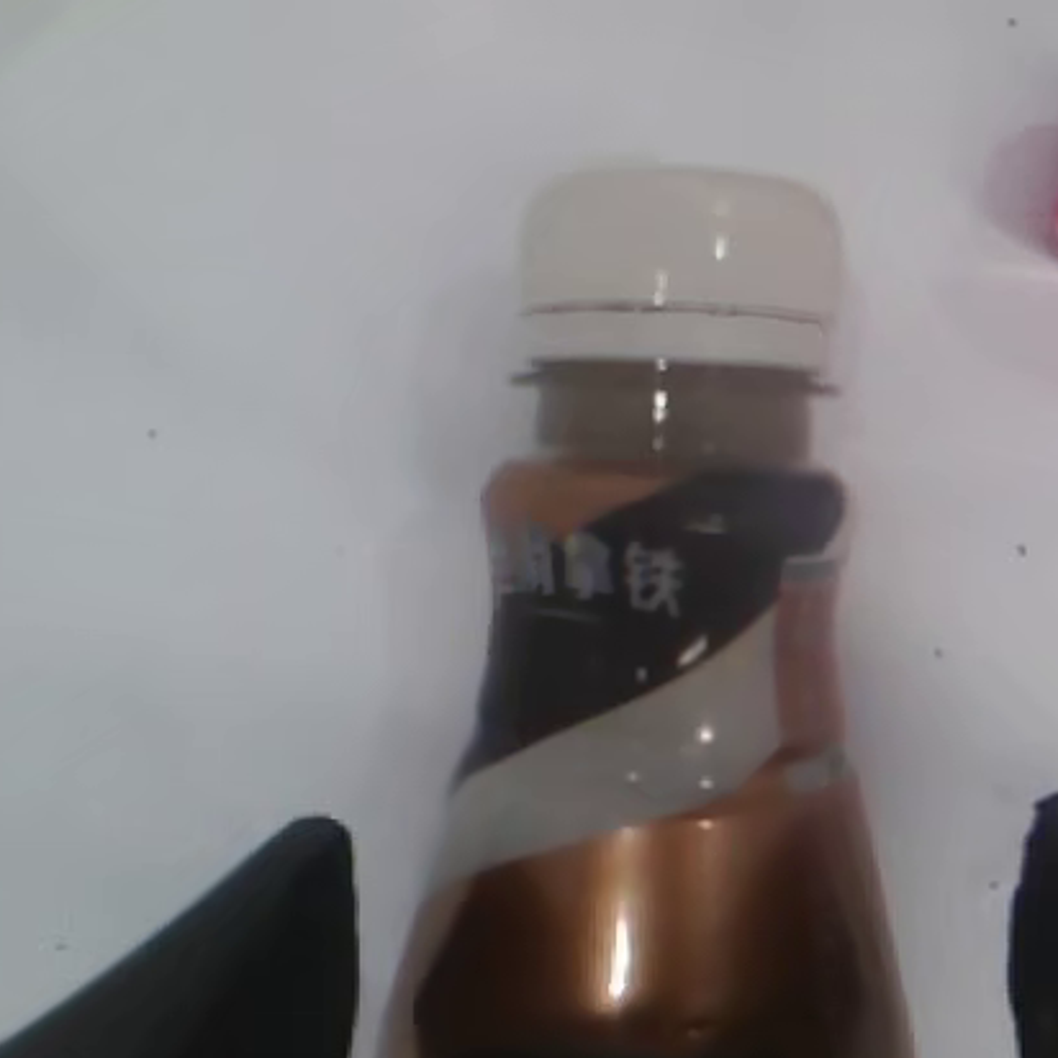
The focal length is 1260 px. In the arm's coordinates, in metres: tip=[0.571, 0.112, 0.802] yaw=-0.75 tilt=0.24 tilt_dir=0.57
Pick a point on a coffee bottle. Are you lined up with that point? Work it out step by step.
Coffee bottle: pixel (645, 1031)
Where the gripper would land: (684, 904)
Error right in the image ≈ -0.004 m
Error up in the image ≈ -0.007 m
Image right, in the arm's axes = (cos(yaw), sin(yaw)) = (cos(-0.75), sin(-0.75)) = (0.732, -0.682)
Image up, in the arm's axes = (-sin(yaw), cos(yaw)) = (0.682, 0.732)
Move = error right × image right + error up × image up = -0.004 × (0.732, -0.682) + (-0.007) × (0.682, 0.732) = (-0.008, -0.002) m
New position = tip + move = (0.571, 0.112) + (-0.008, -0.002) = (0.563, 0.110) m
Distance to move = √((-0.008)² + (-0.002)²) = 0.008 m
Lined up (within 0.02 m)? 0.008 < 0.02, so yes
